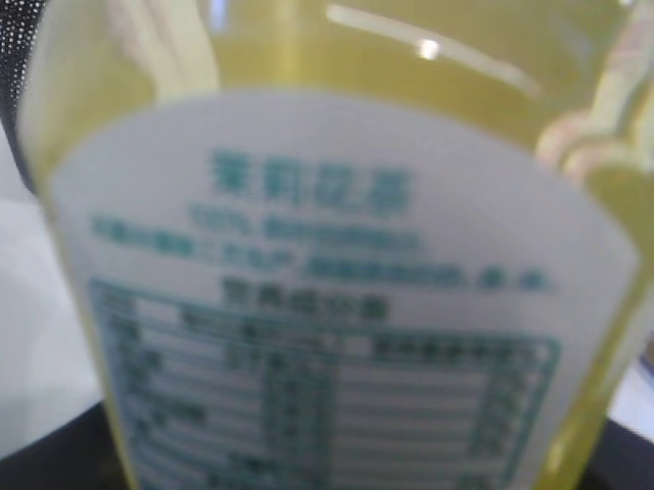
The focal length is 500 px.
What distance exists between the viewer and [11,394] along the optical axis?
15.4cm

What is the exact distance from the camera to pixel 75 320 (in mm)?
177

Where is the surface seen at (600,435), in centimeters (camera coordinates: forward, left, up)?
(7.4, -4.0, -3.0)

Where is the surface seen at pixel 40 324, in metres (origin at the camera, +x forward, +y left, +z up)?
(0.174, 0.098, -0.033)

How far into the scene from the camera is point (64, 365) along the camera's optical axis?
0.537 ft

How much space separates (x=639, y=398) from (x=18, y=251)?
236 mm

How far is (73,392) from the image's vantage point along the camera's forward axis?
0.157 metres

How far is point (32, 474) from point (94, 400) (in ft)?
0.333

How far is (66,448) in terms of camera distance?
0.070 meters

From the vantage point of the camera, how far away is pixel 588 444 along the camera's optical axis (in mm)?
72

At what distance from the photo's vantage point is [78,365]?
164mm

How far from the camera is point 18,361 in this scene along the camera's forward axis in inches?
6.40

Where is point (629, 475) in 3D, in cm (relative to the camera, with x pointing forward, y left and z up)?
(6.3, -3.8, -3.1)

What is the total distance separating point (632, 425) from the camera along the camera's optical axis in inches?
6.73
